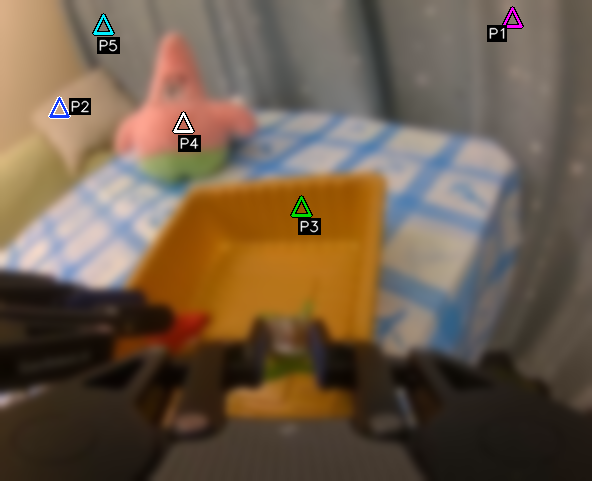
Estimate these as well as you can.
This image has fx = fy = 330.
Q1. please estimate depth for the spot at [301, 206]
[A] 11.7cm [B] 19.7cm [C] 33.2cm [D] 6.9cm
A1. C

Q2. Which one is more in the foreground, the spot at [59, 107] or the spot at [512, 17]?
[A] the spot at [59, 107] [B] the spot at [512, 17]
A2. B

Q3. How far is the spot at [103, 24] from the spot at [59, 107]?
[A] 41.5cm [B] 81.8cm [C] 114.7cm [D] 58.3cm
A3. A

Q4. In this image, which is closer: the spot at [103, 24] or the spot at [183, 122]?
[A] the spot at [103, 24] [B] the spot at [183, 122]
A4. B

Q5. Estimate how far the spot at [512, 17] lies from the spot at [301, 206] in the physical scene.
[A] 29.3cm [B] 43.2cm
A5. B

